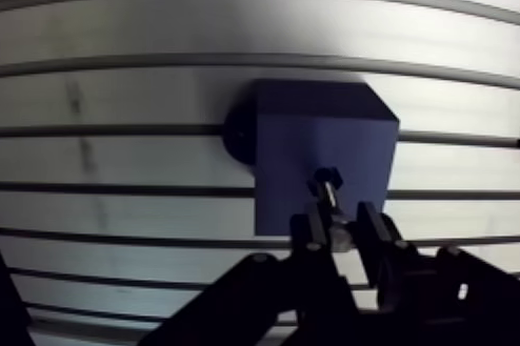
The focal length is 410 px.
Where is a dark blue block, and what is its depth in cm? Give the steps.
Position in the image: (325, 121)
Opposite edges: (257, 158), (393, 155)
Span in pixels = sqrt((393 - 257)**2 + (158 - 155)**2) = 136 px
Real span ~ 7.3 cm
Distance = focal length * real span / span in pixels = 410 * 7.3 / 136 = 22.0 cm
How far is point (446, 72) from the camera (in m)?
0.263
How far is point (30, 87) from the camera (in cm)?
25.4
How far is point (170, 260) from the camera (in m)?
0.334
